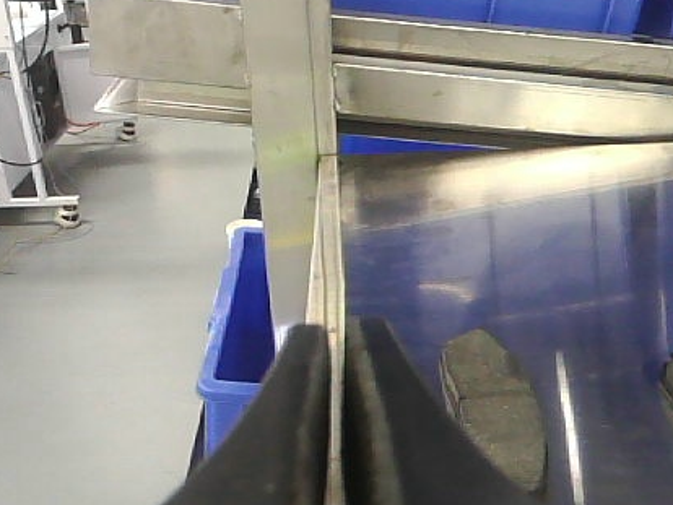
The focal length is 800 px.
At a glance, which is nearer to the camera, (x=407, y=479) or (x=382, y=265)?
(x=407, y=479)

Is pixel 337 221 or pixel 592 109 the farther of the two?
pixel 592 109

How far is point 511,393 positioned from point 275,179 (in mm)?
329

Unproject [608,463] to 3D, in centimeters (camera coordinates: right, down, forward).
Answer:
(10.9, 8.4, 33.4)

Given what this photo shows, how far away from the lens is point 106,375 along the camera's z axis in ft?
5.61

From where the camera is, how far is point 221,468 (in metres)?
0.08

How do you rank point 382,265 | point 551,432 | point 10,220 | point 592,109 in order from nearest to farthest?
point 551,432 → point 382,265 → point 592,109 → point 10,220

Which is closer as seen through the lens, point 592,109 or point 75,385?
point 592,109

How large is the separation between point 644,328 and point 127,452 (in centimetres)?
127.2

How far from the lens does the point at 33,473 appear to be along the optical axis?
1.48 m

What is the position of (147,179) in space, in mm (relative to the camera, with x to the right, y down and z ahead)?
(-596, -229, 2521)

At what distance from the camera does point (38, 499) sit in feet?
4.69

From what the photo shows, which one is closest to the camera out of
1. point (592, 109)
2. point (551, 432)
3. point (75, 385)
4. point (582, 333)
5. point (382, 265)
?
point (551, 432)

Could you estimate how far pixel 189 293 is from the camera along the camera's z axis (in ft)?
6.47

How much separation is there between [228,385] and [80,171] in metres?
1.94

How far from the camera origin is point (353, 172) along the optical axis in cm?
60.8

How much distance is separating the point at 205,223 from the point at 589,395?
6.448 ft

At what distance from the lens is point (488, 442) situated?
33.1 cm

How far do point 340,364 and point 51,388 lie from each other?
1.70 meters

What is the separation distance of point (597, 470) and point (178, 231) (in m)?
1.99

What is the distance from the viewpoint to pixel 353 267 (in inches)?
18.90

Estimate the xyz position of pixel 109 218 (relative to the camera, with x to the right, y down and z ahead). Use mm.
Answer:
(-649, -98, 2307)

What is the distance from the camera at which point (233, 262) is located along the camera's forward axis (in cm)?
107.5
